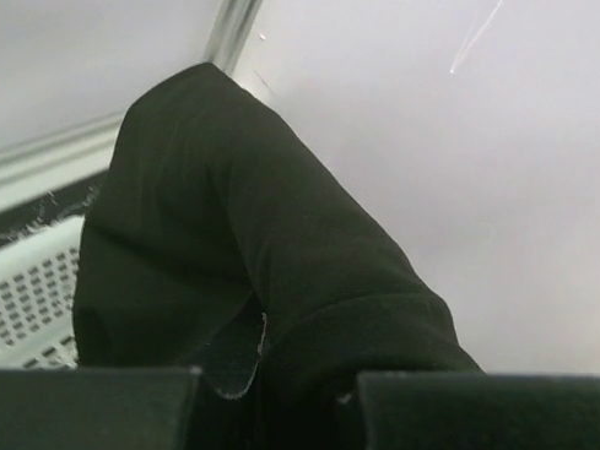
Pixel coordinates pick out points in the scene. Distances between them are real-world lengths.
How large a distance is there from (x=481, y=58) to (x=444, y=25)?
0.148 feet

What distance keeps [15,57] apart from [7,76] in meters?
0.022

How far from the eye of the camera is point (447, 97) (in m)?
0.457

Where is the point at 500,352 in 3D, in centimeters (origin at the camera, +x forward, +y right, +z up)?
(55.0, 23.2, -14.8)

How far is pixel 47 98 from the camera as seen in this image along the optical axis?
1.589 feet

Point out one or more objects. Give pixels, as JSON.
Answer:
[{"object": "black trousers", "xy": [228, 239]}]

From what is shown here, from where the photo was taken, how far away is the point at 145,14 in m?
0.479

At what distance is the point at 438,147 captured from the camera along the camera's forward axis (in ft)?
1.601

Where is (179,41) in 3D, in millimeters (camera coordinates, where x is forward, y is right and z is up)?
(551, -139, 212)

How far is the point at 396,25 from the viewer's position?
46.1cm

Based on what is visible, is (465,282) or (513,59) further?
(465,282)

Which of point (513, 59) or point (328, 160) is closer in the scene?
point (513, 59)

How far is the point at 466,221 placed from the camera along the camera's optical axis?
1.652 ft

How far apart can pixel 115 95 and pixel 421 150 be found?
13.85 inches

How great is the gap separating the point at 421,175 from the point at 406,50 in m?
0.131

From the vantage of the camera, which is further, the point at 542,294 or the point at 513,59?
the point at 542,294

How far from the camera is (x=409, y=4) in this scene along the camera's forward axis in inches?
17.45

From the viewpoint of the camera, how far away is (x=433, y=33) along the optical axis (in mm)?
440
